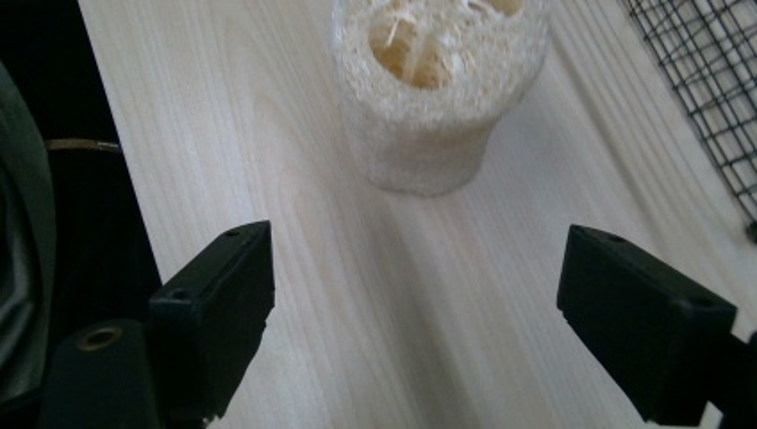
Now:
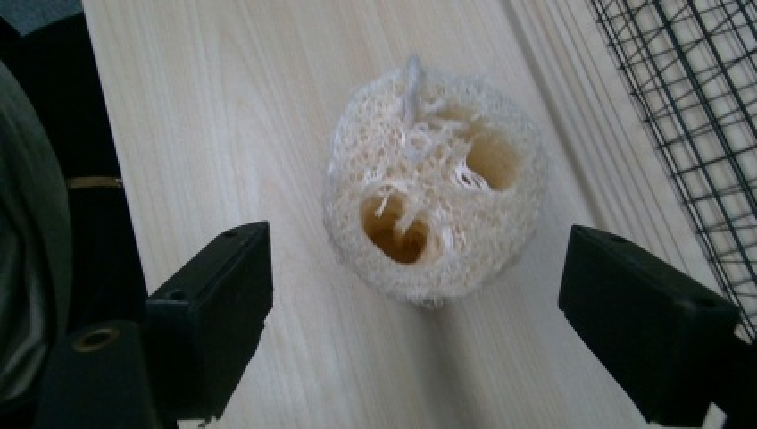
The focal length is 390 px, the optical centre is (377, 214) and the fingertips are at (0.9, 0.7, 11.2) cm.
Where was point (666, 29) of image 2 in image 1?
out of view
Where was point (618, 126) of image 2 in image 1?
[606, 24]
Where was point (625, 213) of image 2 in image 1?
[619, 105]
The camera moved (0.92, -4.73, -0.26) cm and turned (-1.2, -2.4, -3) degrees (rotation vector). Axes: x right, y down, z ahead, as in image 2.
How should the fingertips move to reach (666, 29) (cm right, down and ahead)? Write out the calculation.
In image 1: out of view, so can't triangulate
Depth: about 18.0 cm
Right of the camera: about 13.5 cm
Down from the camera: about -8.6 cm
From the fingertips = (right, down, depth) - fingertips = (13.5, -8.6, 18.0) - (0.9, 0.7, 11.2) = (12.6, -9.3, 6.8) cm
If I closed now, would that point be between the fingertips? no
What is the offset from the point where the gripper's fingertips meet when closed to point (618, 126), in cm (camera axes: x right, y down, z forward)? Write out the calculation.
In image 1: (606, 24)
Lens distortion: small
Corrected for the turn = (606, 24) rotated by (1.2, 2.4, 3) degrees = (641, 22)
Parallax in y = 22 - 126 = -104 px
Pixels from centre = 22 - 214 = -192 px
Depth = (focal length * move down - pixels from centre * move ahead) / parallax = (390 * (-4.73) - (-192) * (-0.26)) / (-104) = (-1844.7 - 49.92) / (-104) = -1894.62 / (-104) = 18.2 cm
Right of the camera: about 11.4 cm
Down from the camera: about -4.2 cm
From the fingertips = (right, down, depth) - fingertips = (11.4, -4.2, 18.2) - (0.9, 0.7, 11.2) = (10.5, -4.9, 7.0) cm
If I closed now, would that point be between the fingertips? no
